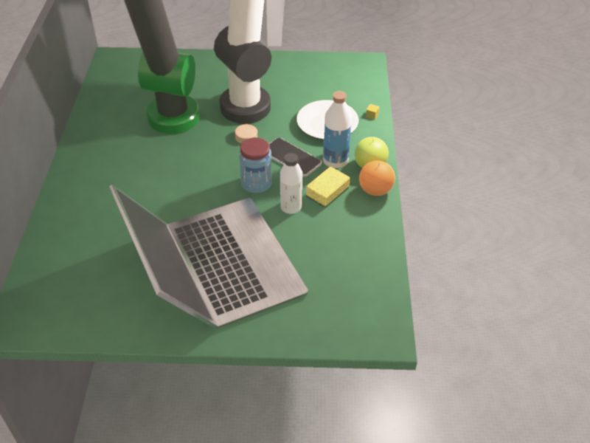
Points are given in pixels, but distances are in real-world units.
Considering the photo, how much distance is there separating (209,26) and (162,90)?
1.825 meters

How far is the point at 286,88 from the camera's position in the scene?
1.999 m

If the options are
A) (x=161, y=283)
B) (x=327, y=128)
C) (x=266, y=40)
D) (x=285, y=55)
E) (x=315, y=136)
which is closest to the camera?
(x=161, y=283)

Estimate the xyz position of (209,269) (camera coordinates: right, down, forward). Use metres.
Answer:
(-0.180, 0.102, 1.530)

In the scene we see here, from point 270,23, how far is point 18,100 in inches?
74.94

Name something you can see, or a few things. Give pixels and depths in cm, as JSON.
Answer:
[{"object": "jar", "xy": [255, 165], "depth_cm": 163.9}]

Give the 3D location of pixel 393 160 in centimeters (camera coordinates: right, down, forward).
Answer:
(24.5, -15.1, 179.3)

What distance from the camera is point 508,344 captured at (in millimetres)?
2240

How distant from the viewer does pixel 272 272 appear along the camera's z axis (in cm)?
152.8

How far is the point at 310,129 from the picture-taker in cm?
186.3

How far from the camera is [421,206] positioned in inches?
104.58

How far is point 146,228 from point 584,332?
1.493 metres

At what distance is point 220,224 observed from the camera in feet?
5.322

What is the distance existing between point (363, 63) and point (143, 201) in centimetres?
79.6

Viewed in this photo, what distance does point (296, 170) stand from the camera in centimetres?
158.4

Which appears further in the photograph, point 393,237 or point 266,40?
point 266,40

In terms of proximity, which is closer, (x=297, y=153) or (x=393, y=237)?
(x=393, y=237)

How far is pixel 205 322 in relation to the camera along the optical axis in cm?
140.6
